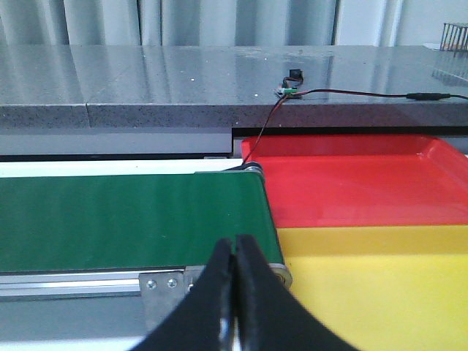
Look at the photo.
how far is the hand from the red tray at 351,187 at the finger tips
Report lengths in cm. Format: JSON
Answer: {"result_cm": 43.4}
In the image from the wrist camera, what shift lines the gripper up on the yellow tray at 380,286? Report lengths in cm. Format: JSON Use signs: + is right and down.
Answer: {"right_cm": 13.7, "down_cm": 15.5}
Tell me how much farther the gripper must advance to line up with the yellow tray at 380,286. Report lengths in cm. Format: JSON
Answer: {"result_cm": 18.6}
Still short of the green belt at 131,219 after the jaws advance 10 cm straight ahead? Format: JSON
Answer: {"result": true}
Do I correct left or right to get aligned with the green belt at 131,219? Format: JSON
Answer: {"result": "left"}
